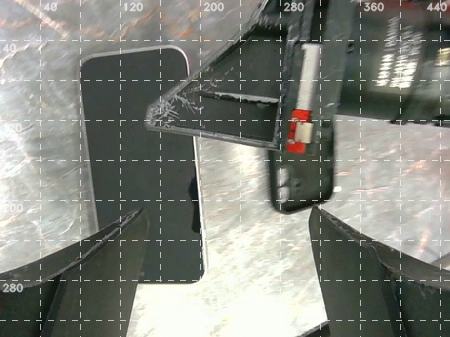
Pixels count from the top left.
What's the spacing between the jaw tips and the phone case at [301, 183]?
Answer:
0.172 m
